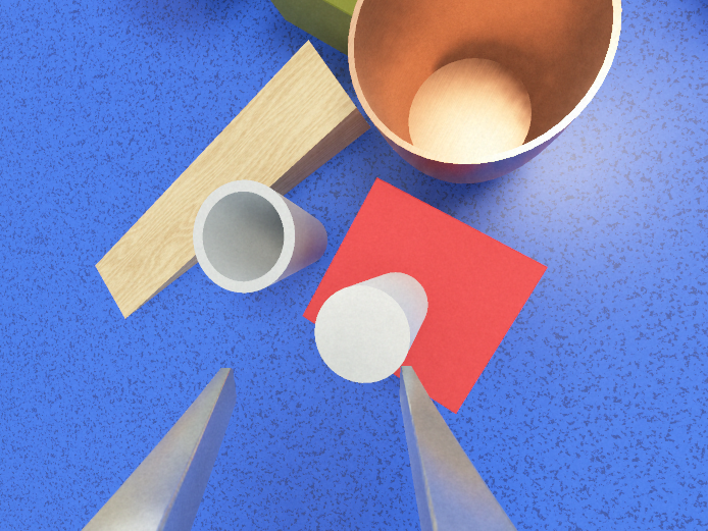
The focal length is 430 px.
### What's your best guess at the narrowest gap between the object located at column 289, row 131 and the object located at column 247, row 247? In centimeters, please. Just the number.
1.2

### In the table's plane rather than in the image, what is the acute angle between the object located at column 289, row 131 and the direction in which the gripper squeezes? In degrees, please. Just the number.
33

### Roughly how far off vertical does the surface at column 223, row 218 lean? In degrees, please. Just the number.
7

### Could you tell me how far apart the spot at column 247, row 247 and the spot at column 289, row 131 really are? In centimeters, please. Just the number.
6.6

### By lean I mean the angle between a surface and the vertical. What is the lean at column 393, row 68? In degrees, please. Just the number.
6

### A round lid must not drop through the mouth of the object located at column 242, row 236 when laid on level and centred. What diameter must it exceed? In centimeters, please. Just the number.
3.9

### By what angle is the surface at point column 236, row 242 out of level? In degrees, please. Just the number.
83

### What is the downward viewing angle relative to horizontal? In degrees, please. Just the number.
76

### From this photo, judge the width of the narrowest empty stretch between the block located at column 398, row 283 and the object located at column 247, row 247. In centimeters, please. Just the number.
1.5

